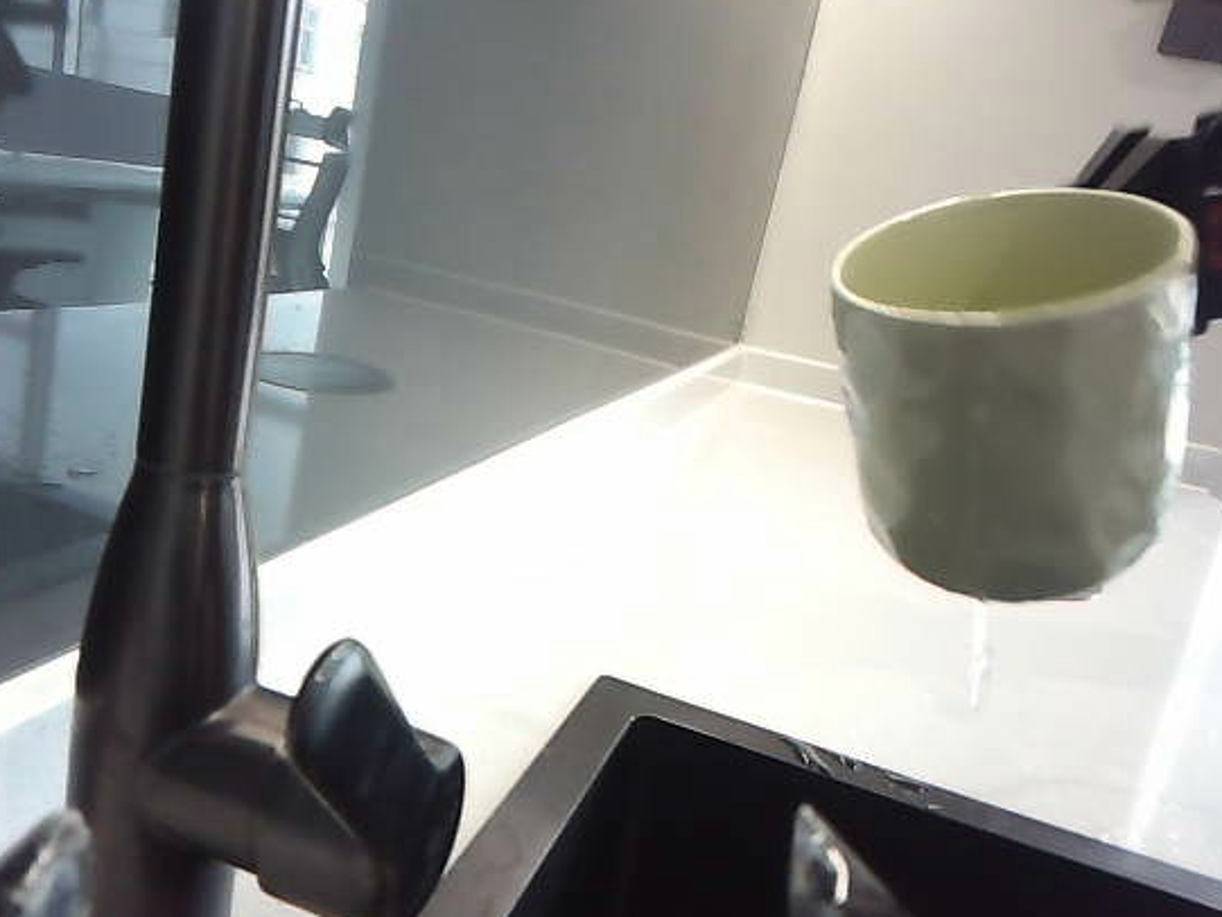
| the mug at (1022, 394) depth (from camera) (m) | 0.264 |
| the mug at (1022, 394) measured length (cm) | 12.2 |
